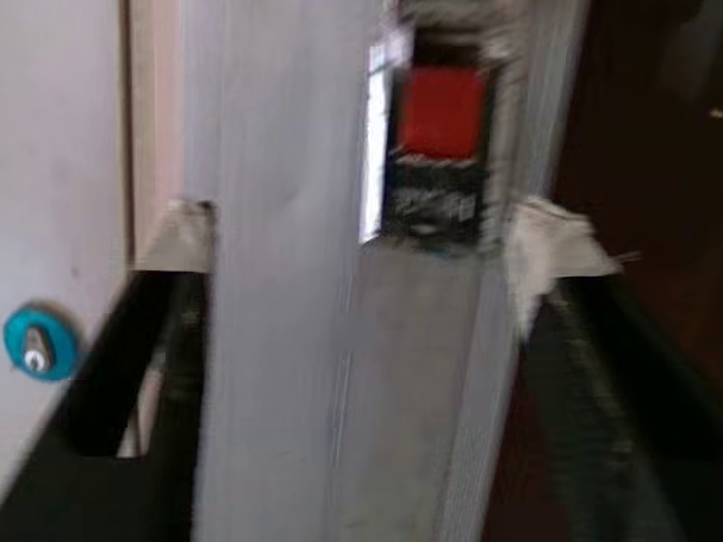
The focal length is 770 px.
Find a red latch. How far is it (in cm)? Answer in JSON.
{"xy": [442, 110], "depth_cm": 14.0}
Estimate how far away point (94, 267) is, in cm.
42.7
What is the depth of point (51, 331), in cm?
44.7
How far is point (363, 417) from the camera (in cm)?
17.5
